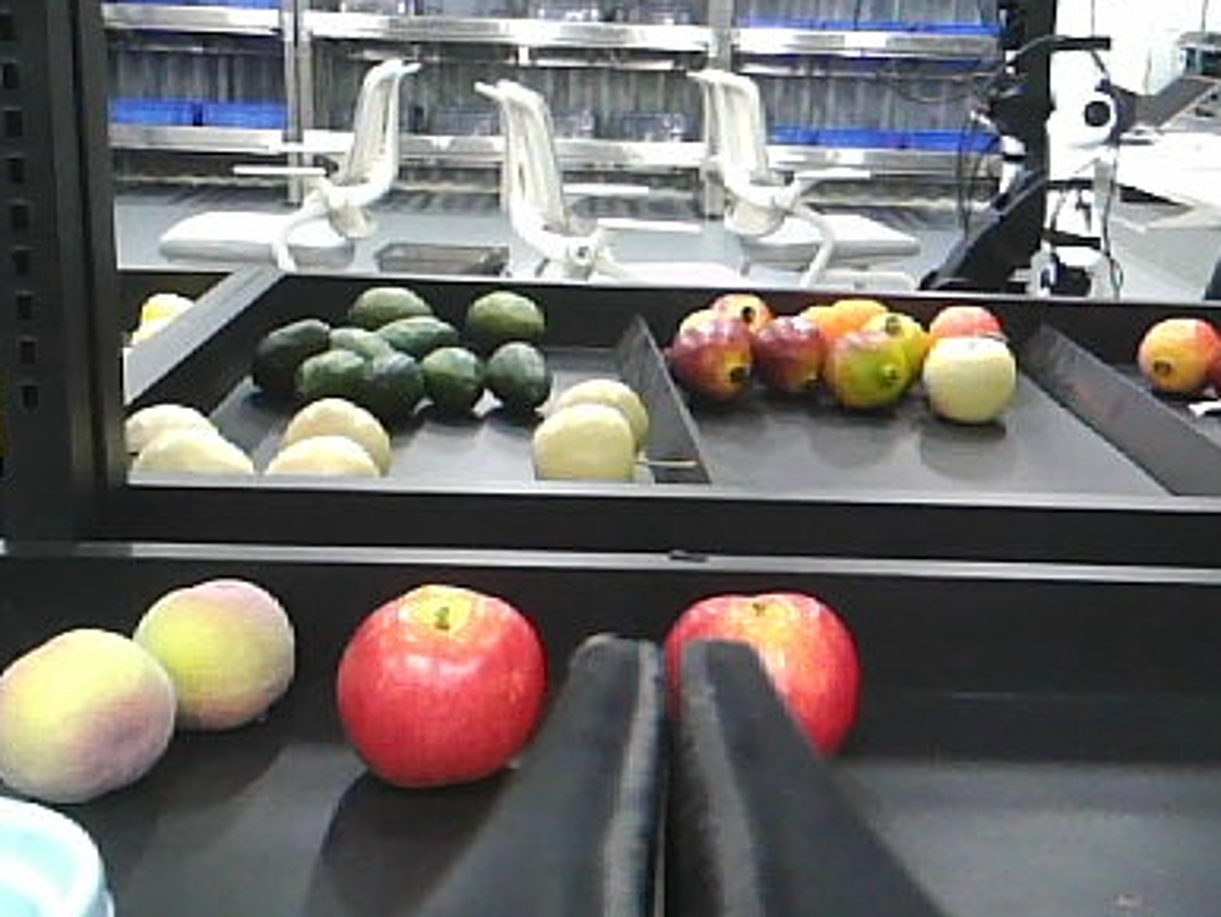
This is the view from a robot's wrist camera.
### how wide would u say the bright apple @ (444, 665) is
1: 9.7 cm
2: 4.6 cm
1

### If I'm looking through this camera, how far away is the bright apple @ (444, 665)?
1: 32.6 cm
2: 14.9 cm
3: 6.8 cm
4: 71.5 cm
4

